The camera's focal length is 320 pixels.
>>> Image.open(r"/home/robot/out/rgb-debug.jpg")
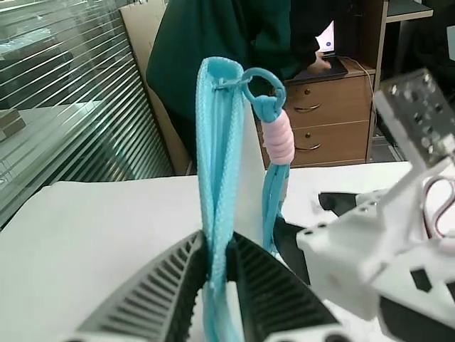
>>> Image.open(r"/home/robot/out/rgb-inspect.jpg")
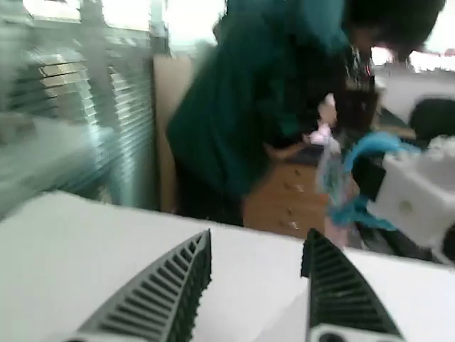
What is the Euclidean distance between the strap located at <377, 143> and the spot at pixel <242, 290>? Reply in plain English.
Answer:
Around 35.9 cm.
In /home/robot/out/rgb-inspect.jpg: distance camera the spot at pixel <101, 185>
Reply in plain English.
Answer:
Maybe 101.4 cm.
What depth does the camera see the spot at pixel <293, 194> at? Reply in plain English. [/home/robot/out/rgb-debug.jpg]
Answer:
The spot at pixel <293, 194> sits about 52.4 cm away.
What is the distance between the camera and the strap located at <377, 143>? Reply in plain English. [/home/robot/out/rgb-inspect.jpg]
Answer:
Around 22.7 cm.
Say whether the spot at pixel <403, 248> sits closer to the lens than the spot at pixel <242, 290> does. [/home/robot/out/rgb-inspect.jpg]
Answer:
No.
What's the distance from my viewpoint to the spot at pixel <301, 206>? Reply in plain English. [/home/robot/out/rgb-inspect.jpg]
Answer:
Estimated at 142.6 cm.
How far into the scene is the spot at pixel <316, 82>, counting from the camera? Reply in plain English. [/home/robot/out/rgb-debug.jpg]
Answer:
Depth: 122.4 cm.
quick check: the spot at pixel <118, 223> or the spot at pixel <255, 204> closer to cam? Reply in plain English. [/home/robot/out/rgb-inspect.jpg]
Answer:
Pretty sure it's the spot at pixel <118, 223>.
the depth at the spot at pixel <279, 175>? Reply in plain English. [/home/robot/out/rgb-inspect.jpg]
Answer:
Approximately 138.9 cm.
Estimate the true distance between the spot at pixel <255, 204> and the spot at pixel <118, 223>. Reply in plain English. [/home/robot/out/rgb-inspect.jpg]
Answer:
I'd say 87.4 cm.
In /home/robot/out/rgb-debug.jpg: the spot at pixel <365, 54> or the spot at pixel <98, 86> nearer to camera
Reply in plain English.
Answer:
The spot at pixel <98, 86> is closer to the camera.
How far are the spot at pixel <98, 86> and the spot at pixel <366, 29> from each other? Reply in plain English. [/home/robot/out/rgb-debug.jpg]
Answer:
Close to 98.4 cm.
